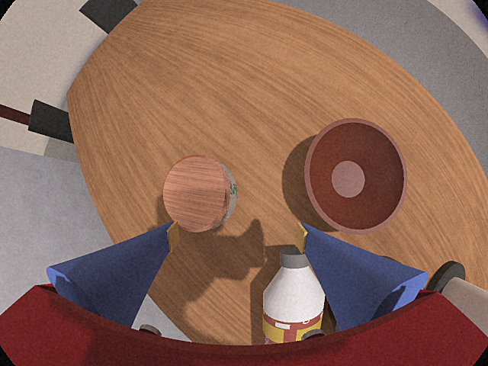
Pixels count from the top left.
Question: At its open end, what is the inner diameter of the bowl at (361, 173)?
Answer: 99 millimeters

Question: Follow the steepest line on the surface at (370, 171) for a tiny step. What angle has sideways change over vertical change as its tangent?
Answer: 43 degrees

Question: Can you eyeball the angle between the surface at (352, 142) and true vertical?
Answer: 39 degrees

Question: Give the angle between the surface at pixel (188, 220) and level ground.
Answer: 0 degrees

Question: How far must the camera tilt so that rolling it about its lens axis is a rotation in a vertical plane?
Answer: 75 degrees

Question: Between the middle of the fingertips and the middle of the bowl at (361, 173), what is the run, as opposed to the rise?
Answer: 110 millimeters

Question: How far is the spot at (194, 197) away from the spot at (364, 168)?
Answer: 187 millimeters

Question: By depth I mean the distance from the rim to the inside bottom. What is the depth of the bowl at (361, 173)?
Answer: 39 millimeters

